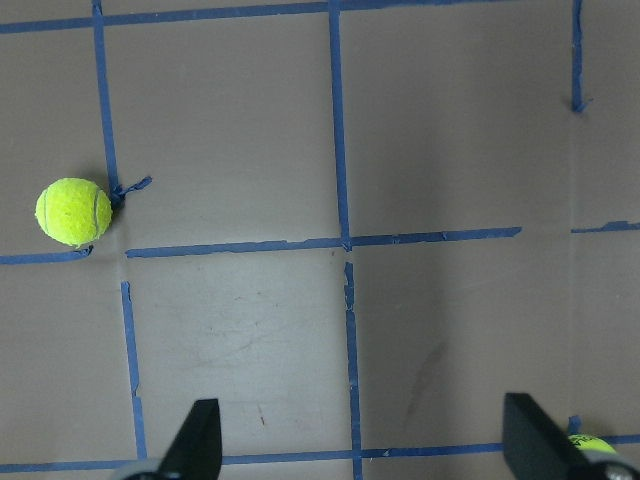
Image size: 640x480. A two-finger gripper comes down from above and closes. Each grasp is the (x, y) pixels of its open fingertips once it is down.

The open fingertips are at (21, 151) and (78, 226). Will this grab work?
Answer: No

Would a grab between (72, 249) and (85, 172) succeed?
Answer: Yes

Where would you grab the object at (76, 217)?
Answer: [[71, 167], [84, 254]]

